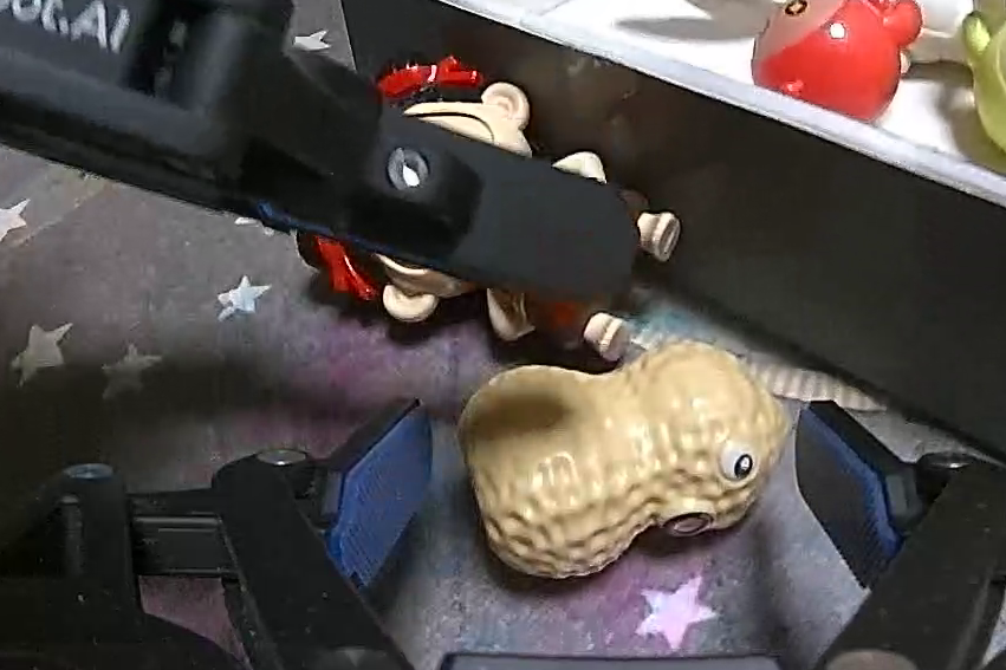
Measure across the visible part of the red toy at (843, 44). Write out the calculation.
Physical size ~ 4.4 cm
Endpoints: (769, 18), (901, 65)
Size in pixels = sqrt((901 - 769)**2 + (65 - 18)**2) = 140 px
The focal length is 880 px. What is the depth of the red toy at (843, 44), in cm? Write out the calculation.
Depth = focal length * physical size / size in pixels = 880 * 4.4 / 140 = 27.7 cm
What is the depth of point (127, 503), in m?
0.077
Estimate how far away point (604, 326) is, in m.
0.219
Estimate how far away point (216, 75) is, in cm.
7.8
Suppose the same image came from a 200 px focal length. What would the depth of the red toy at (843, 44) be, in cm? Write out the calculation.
Depth = focal length * physical size / size in pixels = 200 * 4.4 / 140 = 6.3 cm
